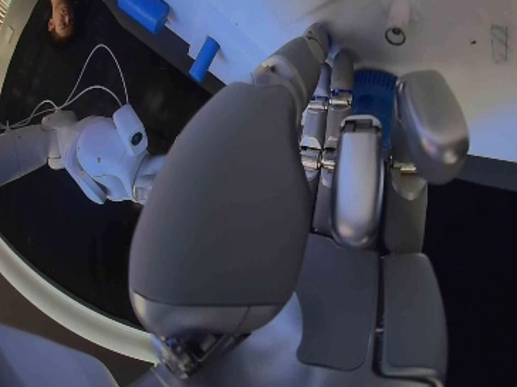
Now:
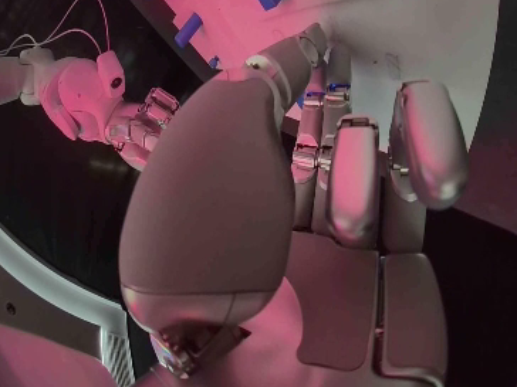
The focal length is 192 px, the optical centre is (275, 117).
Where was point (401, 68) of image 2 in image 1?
[510, 46]
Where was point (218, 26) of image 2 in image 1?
[238, 45]
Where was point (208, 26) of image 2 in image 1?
[226, 48]
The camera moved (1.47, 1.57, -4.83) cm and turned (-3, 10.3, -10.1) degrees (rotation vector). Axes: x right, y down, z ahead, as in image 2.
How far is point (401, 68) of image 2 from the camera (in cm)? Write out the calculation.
Same point in image 1: (510, 46)
Lens distortion: too large to triangulate
Depth by eye: about 10.7 cm
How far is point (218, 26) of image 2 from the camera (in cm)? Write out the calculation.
Same point in image 1: (238, 45)
Lens distortion: too large to triangulate
Depth by eye: about 21.5 cm
